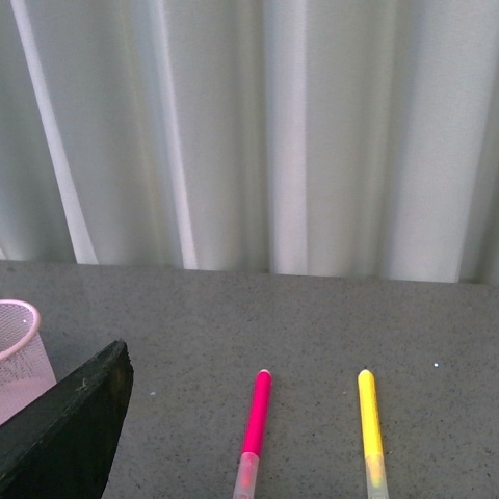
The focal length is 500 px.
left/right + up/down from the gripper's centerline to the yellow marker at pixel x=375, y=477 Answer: right by 6.7 centimeters, then down by 26.1 centimeters
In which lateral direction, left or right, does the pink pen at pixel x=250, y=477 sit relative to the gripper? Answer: left
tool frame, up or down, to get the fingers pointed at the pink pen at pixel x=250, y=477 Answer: down
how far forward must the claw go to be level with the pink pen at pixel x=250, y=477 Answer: 15.7 centimeters
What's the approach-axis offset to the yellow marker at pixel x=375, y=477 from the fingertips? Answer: 15.5 centimeters
